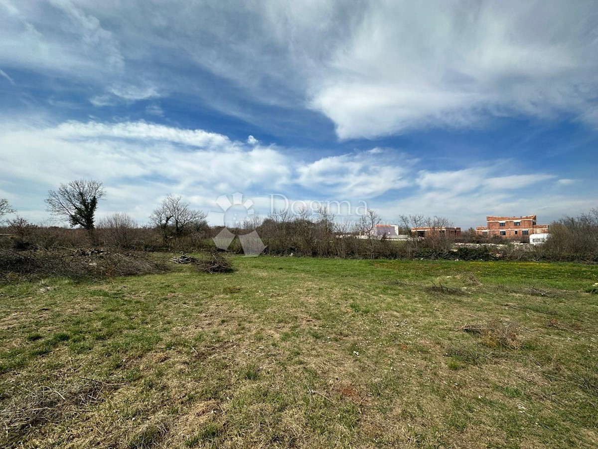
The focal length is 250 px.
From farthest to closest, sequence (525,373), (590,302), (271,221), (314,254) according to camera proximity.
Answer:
(271,221), (314,254), (590,302), (525,373)

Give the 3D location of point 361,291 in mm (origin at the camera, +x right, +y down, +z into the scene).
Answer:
(2430, 2605, 9617)

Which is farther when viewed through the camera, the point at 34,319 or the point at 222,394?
the point at 34,319

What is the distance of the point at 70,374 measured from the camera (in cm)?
340

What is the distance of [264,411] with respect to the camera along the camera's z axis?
2.96 m

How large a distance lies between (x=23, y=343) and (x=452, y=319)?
908 cm

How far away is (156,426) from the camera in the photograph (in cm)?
262

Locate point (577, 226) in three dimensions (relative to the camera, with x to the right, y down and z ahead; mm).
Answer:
(30683, 192, 27234)

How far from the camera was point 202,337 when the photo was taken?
16.4 feet

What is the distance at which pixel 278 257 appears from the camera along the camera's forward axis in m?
24.7

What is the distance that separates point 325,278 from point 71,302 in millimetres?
9751

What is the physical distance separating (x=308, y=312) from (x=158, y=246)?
26445mm

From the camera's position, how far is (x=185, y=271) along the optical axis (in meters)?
14.2

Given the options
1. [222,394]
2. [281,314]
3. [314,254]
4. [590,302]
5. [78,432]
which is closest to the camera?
[78,432]

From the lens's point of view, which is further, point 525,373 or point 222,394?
point 525,373

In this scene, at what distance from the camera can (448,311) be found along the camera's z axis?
24.1 ft

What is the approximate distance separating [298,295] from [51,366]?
641 cm

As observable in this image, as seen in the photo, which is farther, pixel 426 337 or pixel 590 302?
pixel 590 302

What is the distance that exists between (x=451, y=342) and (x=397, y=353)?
4.53 ft

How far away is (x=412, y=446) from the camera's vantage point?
2.54m

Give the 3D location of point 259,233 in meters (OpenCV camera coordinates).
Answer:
(-4.85, 1.14, 30.69)

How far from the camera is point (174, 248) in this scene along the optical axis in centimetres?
2800

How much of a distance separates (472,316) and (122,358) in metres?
8.21
